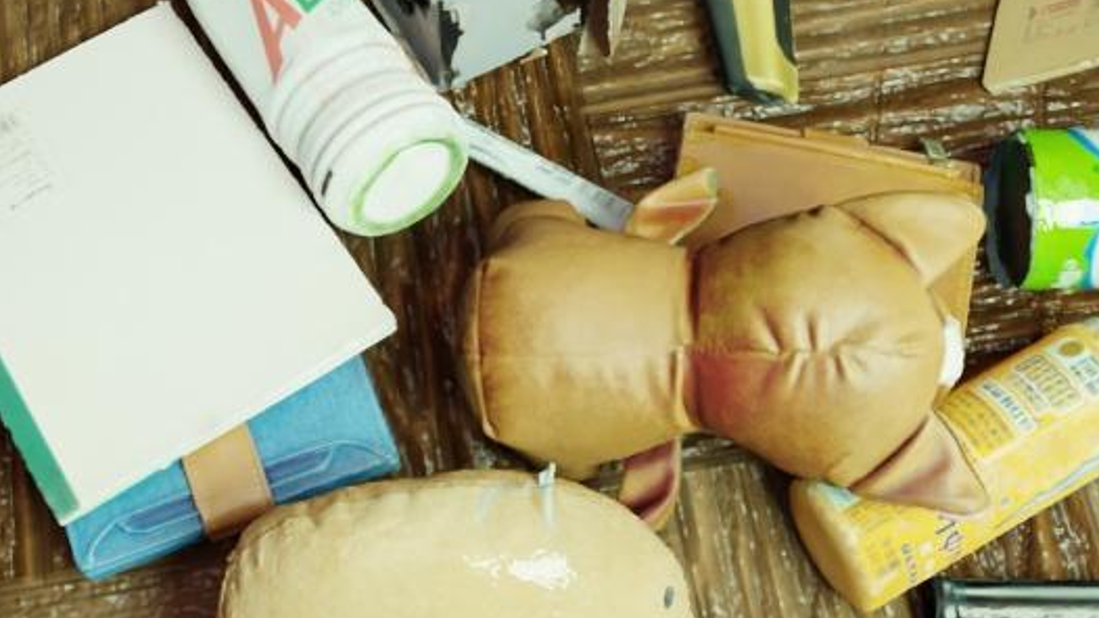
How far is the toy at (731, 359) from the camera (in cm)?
72.9
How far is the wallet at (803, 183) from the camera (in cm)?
81.0
